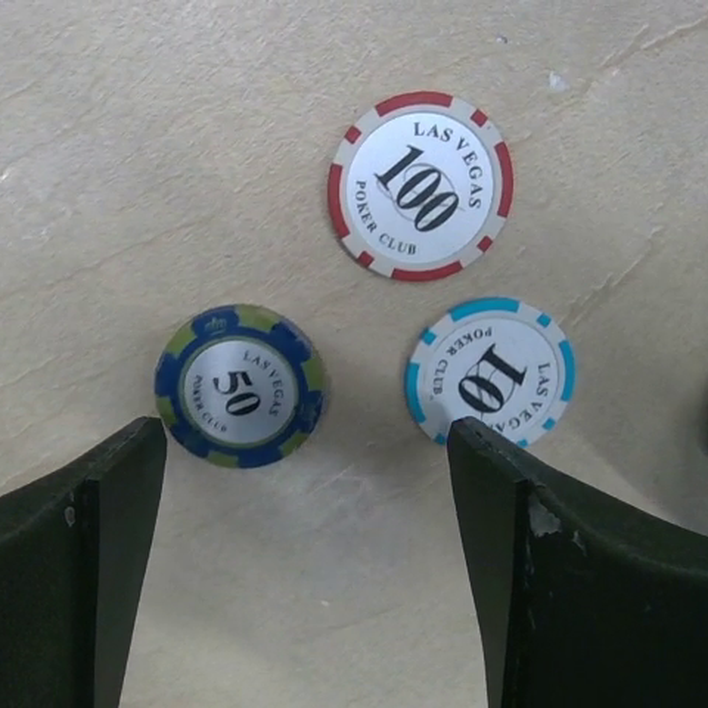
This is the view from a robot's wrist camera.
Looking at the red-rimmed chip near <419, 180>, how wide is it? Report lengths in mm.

40 mm.

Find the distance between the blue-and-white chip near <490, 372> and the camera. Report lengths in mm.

152 mm.

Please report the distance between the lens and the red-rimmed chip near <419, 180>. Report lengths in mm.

138 mm.

